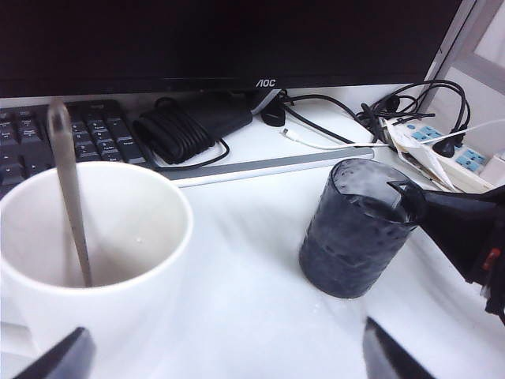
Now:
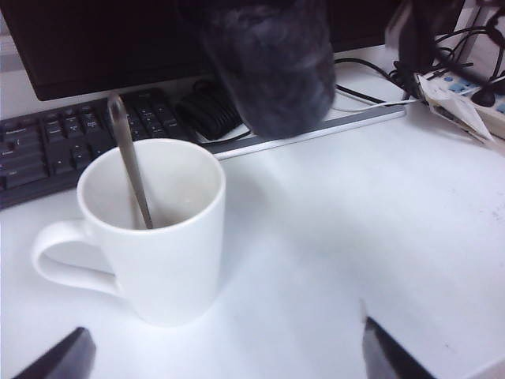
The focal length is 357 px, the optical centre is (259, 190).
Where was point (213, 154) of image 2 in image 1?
[174, 182]
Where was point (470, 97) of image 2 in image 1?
[431, 146]
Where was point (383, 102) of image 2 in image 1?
[352, 142]
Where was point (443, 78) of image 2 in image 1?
[406, 125]
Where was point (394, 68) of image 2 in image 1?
[362, 110]
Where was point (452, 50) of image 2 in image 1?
[415, 99]
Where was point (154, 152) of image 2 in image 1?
[103, 179]
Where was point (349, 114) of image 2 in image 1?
[319, 152]
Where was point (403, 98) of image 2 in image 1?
[371, 141]
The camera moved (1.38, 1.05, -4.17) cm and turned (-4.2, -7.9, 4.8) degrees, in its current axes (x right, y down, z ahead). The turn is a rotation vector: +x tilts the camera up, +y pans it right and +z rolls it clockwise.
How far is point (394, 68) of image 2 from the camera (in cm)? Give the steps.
Match in image 1: (362, 110)
Lens distortion: small
With the camera's turn undone = (362, 110) rotated by (4.2, 7.9, -4.8) degrees = (412, 66)
Parallax in x = 412 - 394 = 18 px
Pixels from centre = 412 - 259 = 153 px
Depth = (focal length * move right - pixels from centre * move ahead) / parallax = (357 * 1.38 - 153 * (-4.17)) / 18 = (492.66 - (-638.01)) / 18 = 1130.67 / 18 = 62.8 cm
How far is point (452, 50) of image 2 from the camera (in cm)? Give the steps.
Match in image 1: (415, 99)
Lens distortion: small
With the camera's turn undone = (415, 99) rotated by (4.2, 7.9, -4.8) degrees = (472, 46)
Parallax in x = 472 - 452 = 20 px
Pixels from centre = 472 - 259 = 213 px
Depth = (focal length * move right - pixels from centre * move ahead) / parallax = (357 * 1.38 - 213 * (-4.17)) / 20 = (492.66 - (-888.21)) / 20 = 1380.87 / 20 = 69.0 cm
